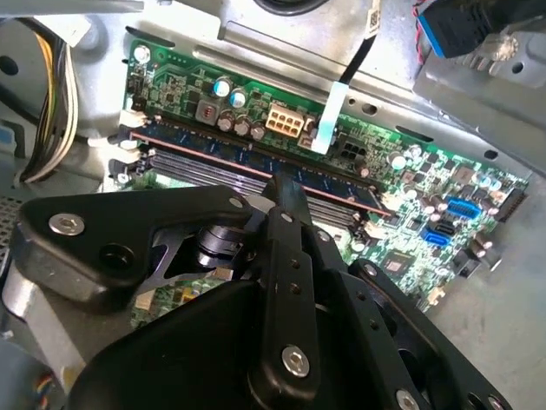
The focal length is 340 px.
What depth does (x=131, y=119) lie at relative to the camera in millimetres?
171

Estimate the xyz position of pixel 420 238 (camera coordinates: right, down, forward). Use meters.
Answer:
(0.100, 0.023, 0.232)

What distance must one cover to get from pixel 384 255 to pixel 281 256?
0.167 m

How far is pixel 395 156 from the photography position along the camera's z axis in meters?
0.194

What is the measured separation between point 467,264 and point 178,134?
0.206 m

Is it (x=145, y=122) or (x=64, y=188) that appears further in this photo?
(x=64, y=188)

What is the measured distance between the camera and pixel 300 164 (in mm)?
194

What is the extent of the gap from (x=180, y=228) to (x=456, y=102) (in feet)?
0.429

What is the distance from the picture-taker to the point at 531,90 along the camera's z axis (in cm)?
11.1

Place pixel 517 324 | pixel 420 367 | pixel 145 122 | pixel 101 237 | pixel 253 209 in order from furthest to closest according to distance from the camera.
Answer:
pixel 517 324
pixel 145 122
pixel 253 209
pixel 420 367
pixel 101 237

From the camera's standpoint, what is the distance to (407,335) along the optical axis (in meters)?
0.096

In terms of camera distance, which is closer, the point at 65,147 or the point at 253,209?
the point at 253,209

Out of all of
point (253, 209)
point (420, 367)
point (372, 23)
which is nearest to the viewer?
point (420, 367)

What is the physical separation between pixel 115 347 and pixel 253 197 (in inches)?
3.26

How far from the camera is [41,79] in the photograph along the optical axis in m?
0.187

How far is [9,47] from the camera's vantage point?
0.179 metres

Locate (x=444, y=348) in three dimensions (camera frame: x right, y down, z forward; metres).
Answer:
(0.045, 0.038, 0.090)

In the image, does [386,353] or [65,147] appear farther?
[65,147]

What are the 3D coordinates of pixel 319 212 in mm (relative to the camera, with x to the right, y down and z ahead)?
(29, 5, 213)

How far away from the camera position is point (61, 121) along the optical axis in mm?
187

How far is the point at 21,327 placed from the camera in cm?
7.1

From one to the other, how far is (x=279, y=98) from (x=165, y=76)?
6.1cm
